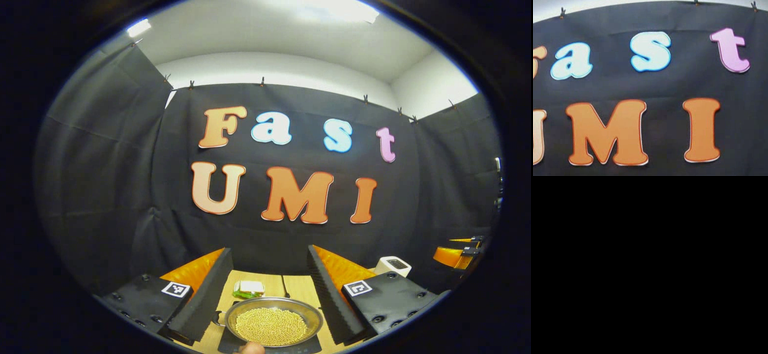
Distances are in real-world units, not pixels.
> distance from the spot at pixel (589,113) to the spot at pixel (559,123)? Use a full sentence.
Taking depth into account, the spot at pixel (589,113) and the spot at pixel (559,123) are 16.0 cm apart.
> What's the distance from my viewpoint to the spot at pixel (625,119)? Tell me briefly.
The spot at pixel (625,119) sits 86.0 cm from the camera.
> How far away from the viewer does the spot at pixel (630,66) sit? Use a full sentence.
By my estimate, the spot at pixel (630,66) is 94.9 cm from the camera.
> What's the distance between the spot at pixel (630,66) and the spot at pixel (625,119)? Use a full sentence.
The straight-line distance between the spot at pixel (630,66) and the spot at pixel (625,119) is 29.8 cm.
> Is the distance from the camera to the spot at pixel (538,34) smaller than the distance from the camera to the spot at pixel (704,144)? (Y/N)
N
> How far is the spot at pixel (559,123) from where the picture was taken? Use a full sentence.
Seen from the camera, the spot at pixel (559,123) lies at a depth of 85.6 cm.
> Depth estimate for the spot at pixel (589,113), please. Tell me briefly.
The spot at pixel (589,113) sits 86.7 cm from the camera.
